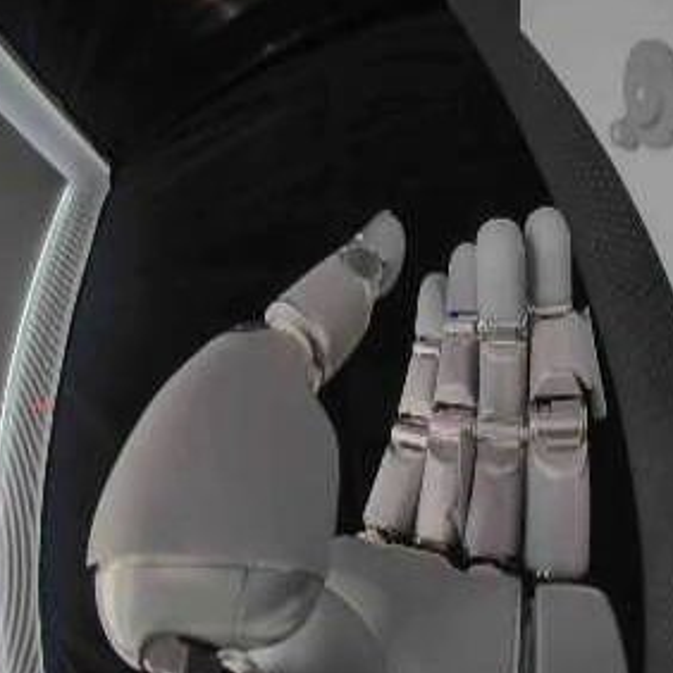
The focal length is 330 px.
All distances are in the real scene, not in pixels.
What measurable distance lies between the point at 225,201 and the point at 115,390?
615 millimetres

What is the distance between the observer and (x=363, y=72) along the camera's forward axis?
0.923 metres

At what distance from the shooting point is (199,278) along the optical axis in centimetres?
90.9

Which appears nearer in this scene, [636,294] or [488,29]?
[636,294]

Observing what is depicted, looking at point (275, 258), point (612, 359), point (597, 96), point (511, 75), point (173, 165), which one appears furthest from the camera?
point (173, 165)

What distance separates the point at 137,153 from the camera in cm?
135.3

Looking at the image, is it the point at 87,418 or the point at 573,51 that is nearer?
the point at 573,51

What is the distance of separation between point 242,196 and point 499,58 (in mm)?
765

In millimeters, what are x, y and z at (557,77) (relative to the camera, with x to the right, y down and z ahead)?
(245, -238, 269)

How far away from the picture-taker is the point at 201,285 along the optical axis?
2.928 feet

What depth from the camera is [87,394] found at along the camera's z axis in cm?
100.4

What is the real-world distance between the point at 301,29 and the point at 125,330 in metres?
1.125

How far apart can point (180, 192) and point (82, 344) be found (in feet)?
2.115

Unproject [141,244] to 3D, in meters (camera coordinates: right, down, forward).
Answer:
(-0.756, -0.291, 1.117)

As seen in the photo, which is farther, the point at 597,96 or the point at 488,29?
the point at 488,29

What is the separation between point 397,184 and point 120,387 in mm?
965

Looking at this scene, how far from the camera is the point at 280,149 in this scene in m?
0.946

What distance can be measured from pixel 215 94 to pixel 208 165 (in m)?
0.447

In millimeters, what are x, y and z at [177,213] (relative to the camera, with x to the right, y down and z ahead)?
(-577, -360, 1072)

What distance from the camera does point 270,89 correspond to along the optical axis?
1.095 meters

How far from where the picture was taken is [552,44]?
0.249 meters

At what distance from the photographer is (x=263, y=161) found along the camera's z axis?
37.80 inches

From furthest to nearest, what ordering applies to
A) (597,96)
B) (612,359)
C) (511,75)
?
(511,75) → (612,359) → (597,96)
